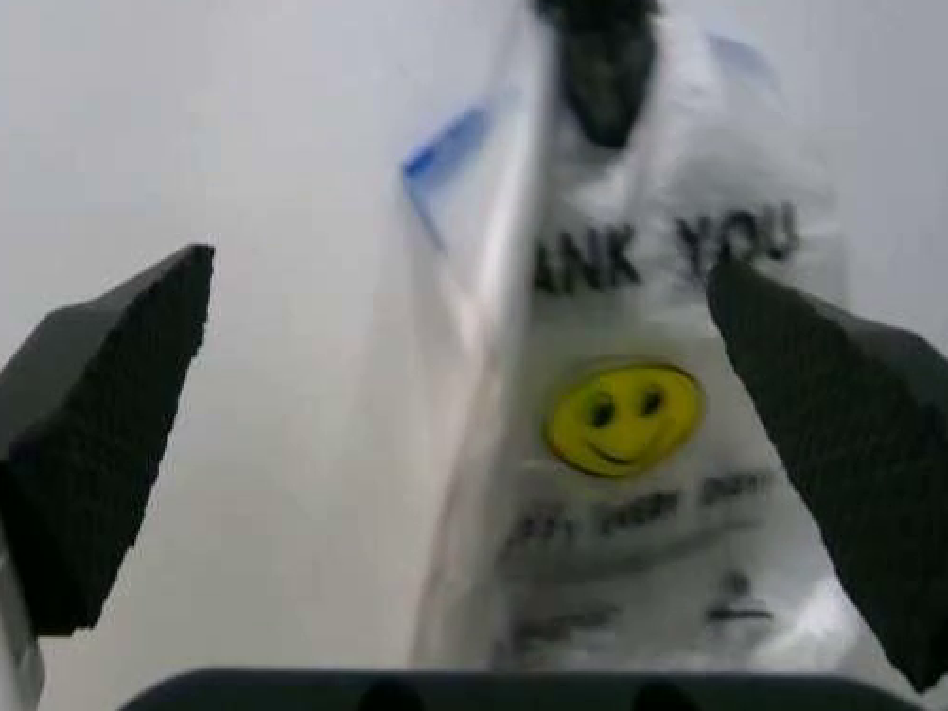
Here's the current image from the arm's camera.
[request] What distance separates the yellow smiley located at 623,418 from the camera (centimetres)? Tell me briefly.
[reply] Close to 41.1 centimeters.
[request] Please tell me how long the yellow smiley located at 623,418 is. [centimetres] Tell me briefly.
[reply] Around 10.7 centimeters long.
